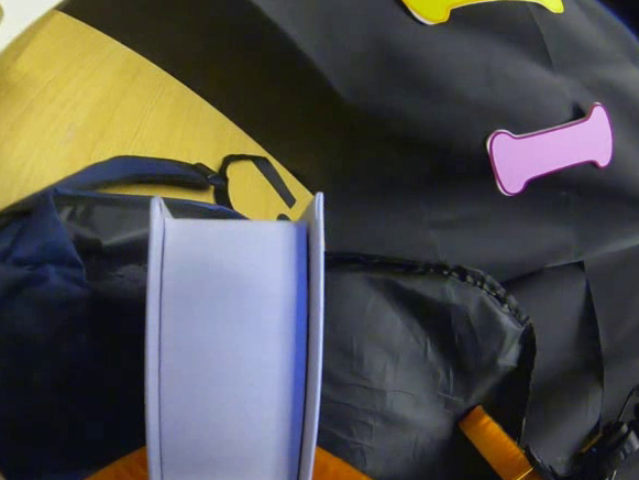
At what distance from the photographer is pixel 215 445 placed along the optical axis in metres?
0.07

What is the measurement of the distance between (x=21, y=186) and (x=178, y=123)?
0.809 ft

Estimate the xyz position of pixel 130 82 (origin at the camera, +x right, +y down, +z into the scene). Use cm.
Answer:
(-21.5, -24.0, 35.4)

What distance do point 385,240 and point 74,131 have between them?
0.52 meters

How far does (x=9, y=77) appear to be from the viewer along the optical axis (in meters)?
0.20

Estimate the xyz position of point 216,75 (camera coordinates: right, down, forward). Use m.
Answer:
(-0.127, -0.275, 0.438)

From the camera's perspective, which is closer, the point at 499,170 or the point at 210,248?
the point at 210,248

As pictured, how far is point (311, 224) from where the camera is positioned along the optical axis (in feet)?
0.31

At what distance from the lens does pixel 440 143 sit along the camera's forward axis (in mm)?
502

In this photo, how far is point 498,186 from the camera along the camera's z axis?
0.54 meters

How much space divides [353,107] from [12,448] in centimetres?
56.8

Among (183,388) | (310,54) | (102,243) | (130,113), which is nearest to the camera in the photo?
(183,388)

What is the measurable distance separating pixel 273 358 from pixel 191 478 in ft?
0.14

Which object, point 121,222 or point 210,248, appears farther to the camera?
point 121,222

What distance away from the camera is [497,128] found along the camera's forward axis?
1.502ft

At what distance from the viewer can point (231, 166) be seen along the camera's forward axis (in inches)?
19.02

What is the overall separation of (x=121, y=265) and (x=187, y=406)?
0.613 feet

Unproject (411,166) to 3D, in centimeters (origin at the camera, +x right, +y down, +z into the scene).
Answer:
(15.7, -13.9, 55.7)

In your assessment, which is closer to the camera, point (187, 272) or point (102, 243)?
point (187, 272)

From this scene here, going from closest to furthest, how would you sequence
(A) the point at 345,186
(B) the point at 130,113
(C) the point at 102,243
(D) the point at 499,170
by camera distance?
(C) the point at 102,243 < (B) the point at 130,113 < (D) the point at 499,170 < (A) the point at 345,186

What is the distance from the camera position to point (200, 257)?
85 mm

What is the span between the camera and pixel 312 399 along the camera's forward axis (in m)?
0.08

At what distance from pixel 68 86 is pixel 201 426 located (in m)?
0.39
